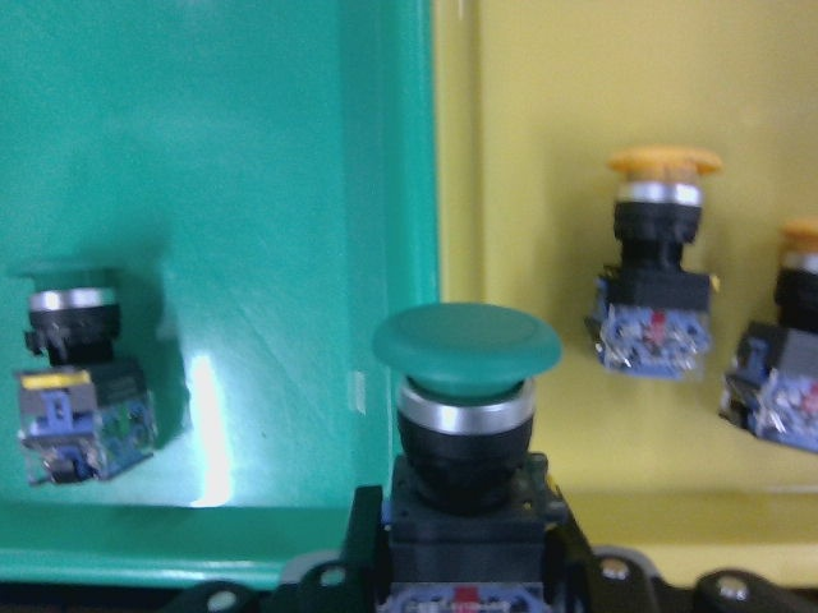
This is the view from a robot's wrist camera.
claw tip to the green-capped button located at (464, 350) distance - 7 centimetres.
